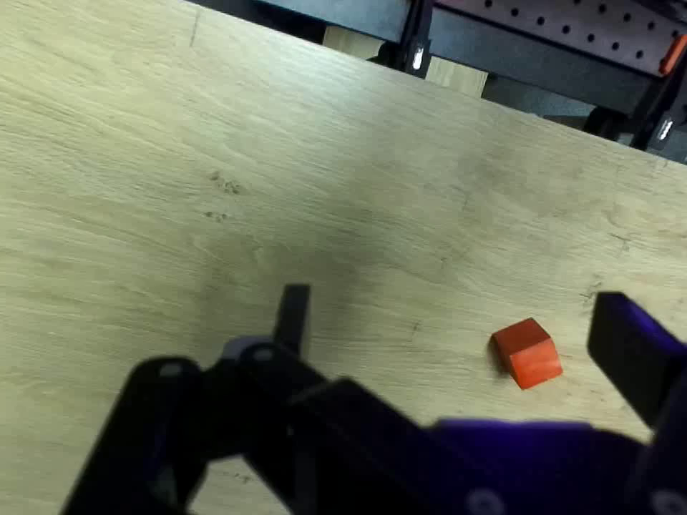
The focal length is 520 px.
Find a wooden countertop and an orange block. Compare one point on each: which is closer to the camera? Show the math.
Wooden countertop: pixel (110, 202), depth ~ 40.8 cm
Orange block: pixel (527, 352), depth ~ 45.9 cm
Comparison: 40.8 < 45.9
Answer: wooden countertop
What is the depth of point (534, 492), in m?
0.081
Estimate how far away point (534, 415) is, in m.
0.517
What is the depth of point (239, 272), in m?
0.437
